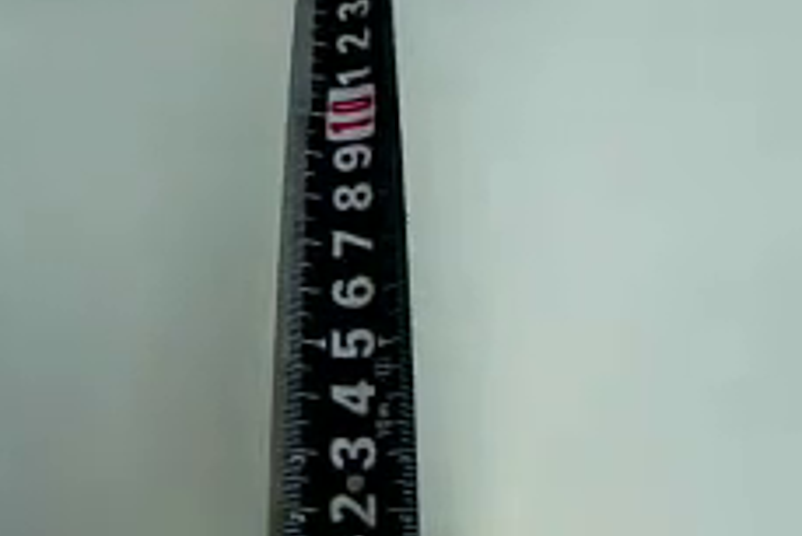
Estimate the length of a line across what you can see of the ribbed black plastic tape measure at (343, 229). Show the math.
Physical size ≈ 2.2 cm
Edges: (288, 229), (404, 229)
Size in pixels = 404 - 288 = 116 px
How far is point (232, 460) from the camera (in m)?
0.139
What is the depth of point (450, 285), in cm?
15.1
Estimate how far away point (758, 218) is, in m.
0.152
